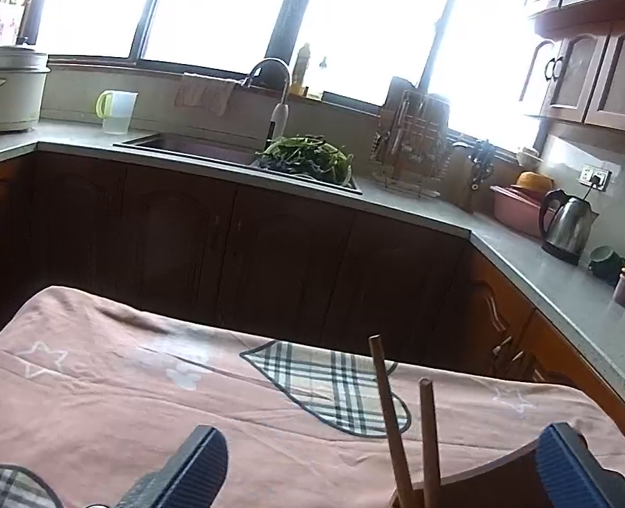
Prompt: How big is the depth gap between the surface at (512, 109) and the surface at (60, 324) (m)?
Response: Approximately 1.27 meters

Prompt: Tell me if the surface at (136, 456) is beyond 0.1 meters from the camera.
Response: Yes

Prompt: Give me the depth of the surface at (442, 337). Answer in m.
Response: Approximately 1.28 meters

